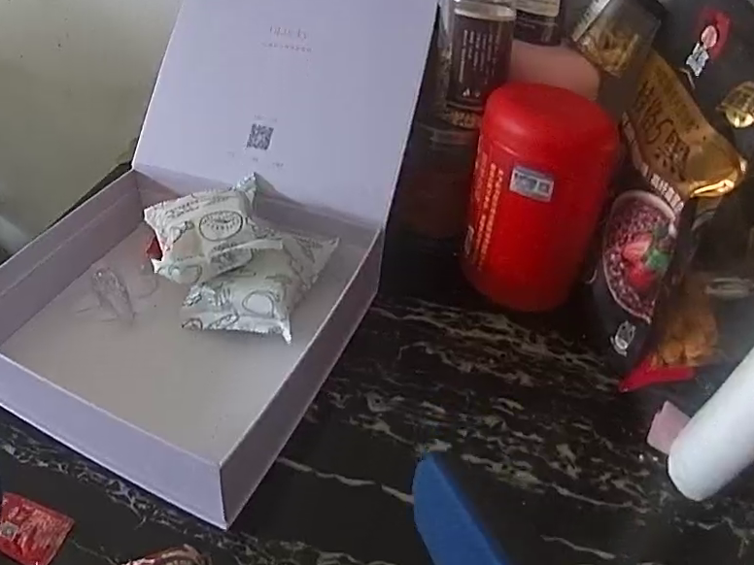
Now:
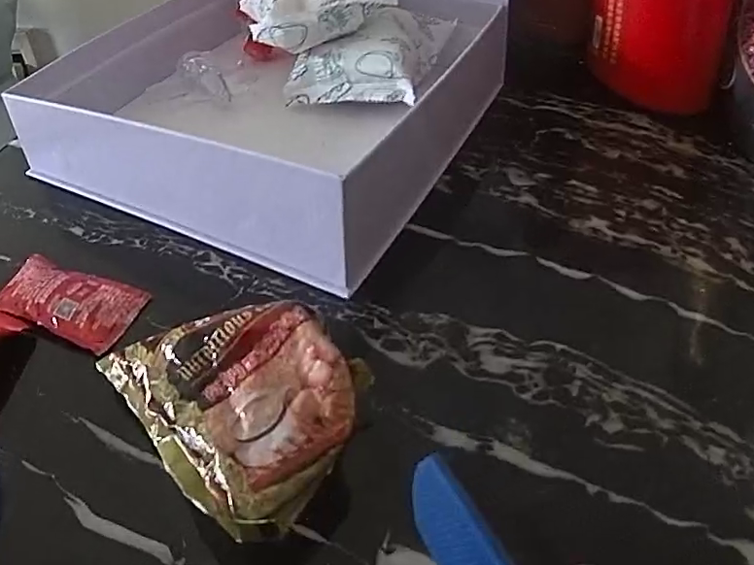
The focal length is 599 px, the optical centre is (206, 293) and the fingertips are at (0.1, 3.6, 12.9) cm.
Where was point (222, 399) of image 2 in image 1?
out of view
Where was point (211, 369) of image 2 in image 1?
out of view
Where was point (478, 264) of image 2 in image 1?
[333, 493]
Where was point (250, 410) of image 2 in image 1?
out of view
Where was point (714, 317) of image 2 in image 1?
[530, 527]
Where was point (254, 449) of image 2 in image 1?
out of view
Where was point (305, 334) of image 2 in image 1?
out of view
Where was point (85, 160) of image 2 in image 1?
[12, 391]
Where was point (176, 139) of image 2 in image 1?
[87, 406]
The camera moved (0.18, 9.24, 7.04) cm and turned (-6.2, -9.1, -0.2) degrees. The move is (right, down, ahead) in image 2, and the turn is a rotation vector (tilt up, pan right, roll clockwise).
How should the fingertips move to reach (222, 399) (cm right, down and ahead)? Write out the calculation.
Same point in image 1: out of view, so can't triangulate
Estimated depth ≈ 18.1 cm
Right of the camera = (x - centre x) × depth / focal length = (222 - 206) × 18.1 / 599 = 0.5 cm
Down from the camera = (y - centre y) × depth / focal length = (399 - 293) × 18.1 / 599 = 3.2 cm
From the fingertips = (right, down, depth) - fingertips = (0.5, 3.2, 18.1) - (0.1, 3.6, 12.9) = (0.4, -0.4, 5.2) cm
Is that point where the fingertips would close? no
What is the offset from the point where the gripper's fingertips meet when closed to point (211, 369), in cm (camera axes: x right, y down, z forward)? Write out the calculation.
Same point in image 1: out of view, so can't triangulate
Estimated depth ≈ 19.0 cm
Right of the camera = (x - centre x) × depth / focal length = (211 - 206) × 19.0 / 599 = 0.2 cm
Down from the camera = (y - centre y) × depth / focal length = (369 - 293) × 19.0 / 599 = 2.4 cm
From the fingertips = (right, down, depth) - fingertips = (0.2, 2.4, 19.0) - (0.1, 3.6, 12.9) = (0.1, -1.2, 6.1) cm
Is that point where the fingertips would close? no
